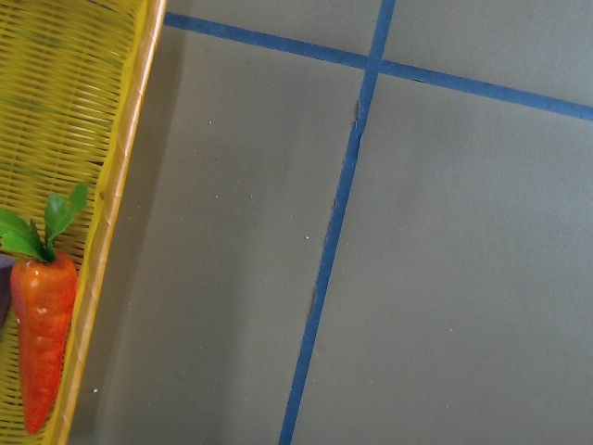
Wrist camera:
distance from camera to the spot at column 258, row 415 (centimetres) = 35
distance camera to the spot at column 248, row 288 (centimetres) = 34
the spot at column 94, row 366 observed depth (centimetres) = 34
